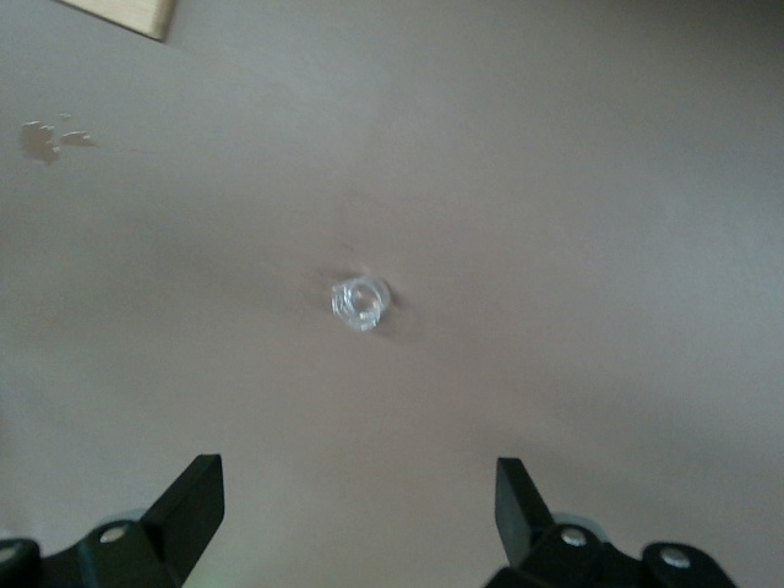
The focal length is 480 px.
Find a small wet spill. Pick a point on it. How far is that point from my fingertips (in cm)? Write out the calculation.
Where the fingertips would meet: pixel (363, 468), depth ≈ 16.4 cm
Small wet spill: pixel (37, 141), depth ≈ 54.4 cm
Ahead = object depth - fingertip depth = 54.4 - 16.4 = 38.0 cm
Right of the fingertips ≈ -40.4 cm
Down from the fingertips ≈ -23.9 cm
Total distance = √(ahead² + right² + down²) = √(38.0² + (-40.4)² + (-23.9)²) = 60.4 cm
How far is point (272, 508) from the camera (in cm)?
56.7
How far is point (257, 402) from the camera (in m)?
0.548
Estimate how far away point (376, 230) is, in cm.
49.3
